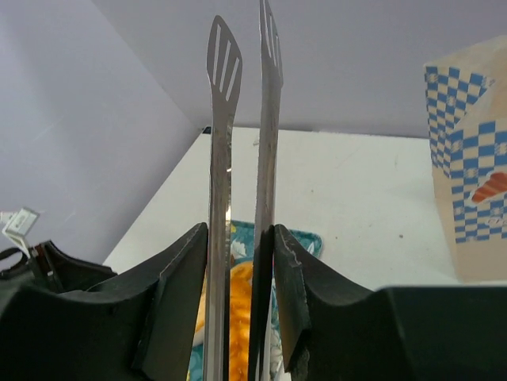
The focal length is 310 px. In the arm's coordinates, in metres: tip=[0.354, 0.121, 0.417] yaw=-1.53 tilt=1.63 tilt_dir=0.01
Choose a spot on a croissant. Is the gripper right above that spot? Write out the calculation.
Croissant: pixel (486, 190)
Where the gripper would land: (240, 229)
Gap right in the image ≈ 0.165 m
Gap up in the image ≈ 0.121 m
Image right, in the arm's axes = (cos(yaw), sin(yaw)) = (cos(-1.53), sin(-1.53)) = (0.041, -0.999)
Image up, in the arm's axes = (-sin(yaw), cos(yaw)) = (0.999, 0.041)
Move = gap right × image right + gap up × image up = 0.165 × (0.041, -0.999) + 0.121 × (0.999, 0.041) = (0.128, -0.160) m
Goal = tip + move = (0.354, 0.121) + (0.128, -0.160) = (0.482, -0.039) m
Length of the move = √(0.128² + (-0.160)²) = 0.205 m
Lined up (within 0.02 m)? 0.205 ≥ 0.02, so no
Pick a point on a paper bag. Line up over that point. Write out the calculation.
Paper bag: pixel (465, 81)
Where the gripper would land: (240, 229)
Gap right in the image ≈ 0.180 m
Gap up in the image ≈ 0.203 m
Image right, in the arm's axes = (cos(yaw), sin(yaw)) = (cos(-1.53), sin(-1.53)) = (0.041, -0.999)
Image up, in the arm's axes = (-sin(yaw), cos(yaw)) = (0.999, 0.041)
Move = gap right × image right + gap up × image up = 0.180 × (0.041, -0.999) + 0.203 × (0.999, 0.041) = (0.210, -0.171) m
Goal = tip + move = (0.354, 0.121) + (0.210, -0.171) = (0.564, -0.050) m
Length of the move = √(0.210² + (-0.171)²) = 0.271 m
Lined up before the move (within 0.02 m)? 0.271 ≥ 0.02, so no
